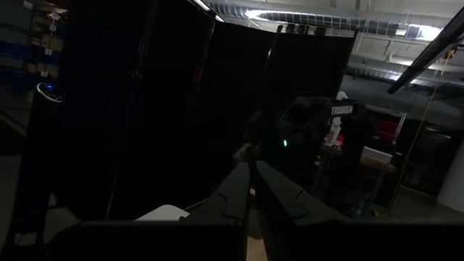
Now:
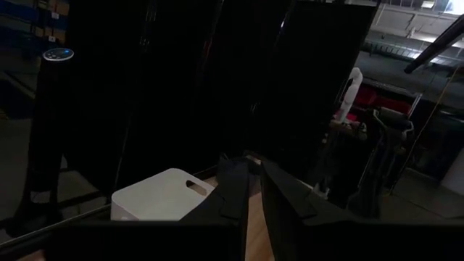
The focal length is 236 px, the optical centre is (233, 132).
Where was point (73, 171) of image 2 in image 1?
[62, 208]
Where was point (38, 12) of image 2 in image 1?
[32, 49]
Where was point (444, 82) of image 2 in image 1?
[425, 101]
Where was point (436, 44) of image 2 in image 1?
[413, 67]
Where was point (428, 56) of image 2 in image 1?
[408, 78]
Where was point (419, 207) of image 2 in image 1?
hidden
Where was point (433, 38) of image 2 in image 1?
[410, 61]
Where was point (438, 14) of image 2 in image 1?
[412, 40]
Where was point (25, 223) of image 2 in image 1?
out of view
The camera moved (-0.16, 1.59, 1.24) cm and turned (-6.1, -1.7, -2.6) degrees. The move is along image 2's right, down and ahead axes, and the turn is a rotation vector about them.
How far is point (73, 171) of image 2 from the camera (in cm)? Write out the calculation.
In image 1: (62, 208)
Lens distortion: small
Corrected for the turn = (62, 208) rotated by (6.1, 1.7, 2.6) degrees = (74, 173)
Disparity in y = 173 − 171 = 2 px, too small to triangulate
Depth by eye ≈ 185.6 cm
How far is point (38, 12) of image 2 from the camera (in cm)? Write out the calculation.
In image 1: (32, 49)
Lens distortion: small
Corrected for the turn = (32, 49) rotated by (6.1, 1.7, 2.6) degrees = (40, 13)
Disparity in x = 40 − 38 = 2 px, too small to triangulate
Depth by eye ≈ 337.6 cm
